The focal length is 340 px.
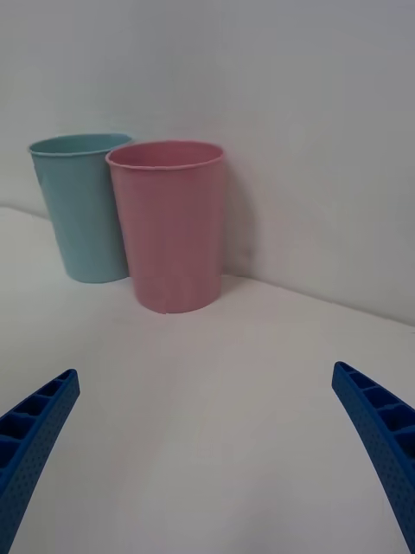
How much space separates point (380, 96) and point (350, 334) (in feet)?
0.987

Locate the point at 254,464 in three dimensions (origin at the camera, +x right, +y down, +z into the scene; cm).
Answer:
(4.8, 17.7, 32.3)

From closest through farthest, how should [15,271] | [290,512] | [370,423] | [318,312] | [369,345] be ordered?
[370,423]
[290,512]
[369,345]
[318,312]
[15,271]

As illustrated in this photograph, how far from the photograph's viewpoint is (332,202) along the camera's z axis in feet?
1.539

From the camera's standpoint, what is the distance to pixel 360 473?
31.3cm

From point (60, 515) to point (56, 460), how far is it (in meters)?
0.052

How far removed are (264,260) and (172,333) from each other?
20.3 centimetres

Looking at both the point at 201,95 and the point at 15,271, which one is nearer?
the point at 201,95

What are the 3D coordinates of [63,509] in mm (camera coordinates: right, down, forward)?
(-122, 200, 292)

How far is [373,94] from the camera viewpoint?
388 millimetres

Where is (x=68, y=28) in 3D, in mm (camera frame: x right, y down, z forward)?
(-225, -418, 559)

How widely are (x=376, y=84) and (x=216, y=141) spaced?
22.2 cm

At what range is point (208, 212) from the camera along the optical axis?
1.508 feet

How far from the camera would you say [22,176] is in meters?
0.832

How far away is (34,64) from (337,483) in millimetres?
814

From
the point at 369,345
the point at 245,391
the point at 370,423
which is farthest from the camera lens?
the point at 369,345

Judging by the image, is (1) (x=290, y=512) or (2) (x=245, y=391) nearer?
(1) (x=290, y=512)

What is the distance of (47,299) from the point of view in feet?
1.829

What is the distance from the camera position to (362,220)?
0.458m

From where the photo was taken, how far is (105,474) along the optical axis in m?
0.317

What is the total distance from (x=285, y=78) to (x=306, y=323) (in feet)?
1.083

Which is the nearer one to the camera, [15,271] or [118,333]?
[118,333]

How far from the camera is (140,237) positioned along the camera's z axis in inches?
18.23
